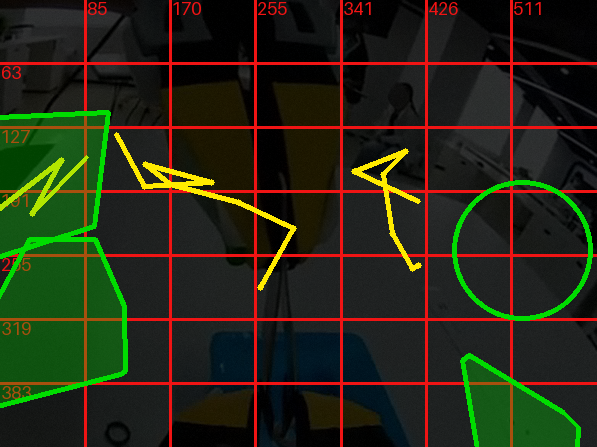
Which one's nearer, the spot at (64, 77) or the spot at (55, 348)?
The spot at (55, 348).

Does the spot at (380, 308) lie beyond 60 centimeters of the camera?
No.

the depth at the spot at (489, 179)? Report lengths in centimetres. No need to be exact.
Roughly 274 centimeters.

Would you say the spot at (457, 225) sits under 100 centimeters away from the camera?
Yes.

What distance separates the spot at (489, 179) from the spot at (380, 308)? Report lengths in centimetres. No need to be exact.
Roughly 300 centimeters.

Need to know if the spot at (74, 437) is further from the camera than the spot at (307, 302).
No.

